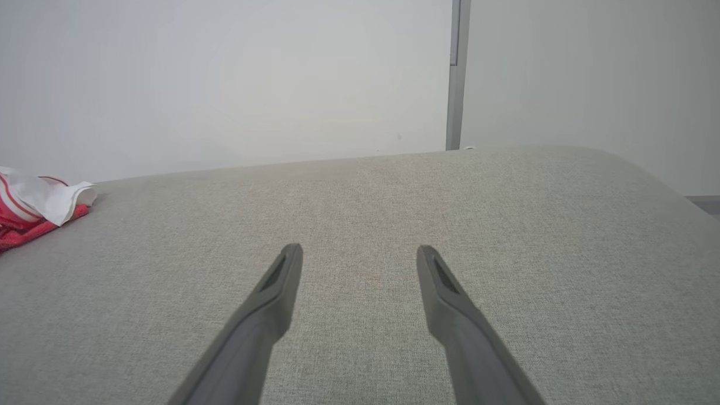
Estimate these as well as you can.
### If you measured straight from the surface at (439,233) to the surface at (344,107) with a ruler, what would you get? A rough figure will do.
17 inches.

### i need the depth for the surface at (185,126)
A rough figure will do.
25 inches.

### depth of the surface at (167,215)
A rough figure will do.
14 inches.

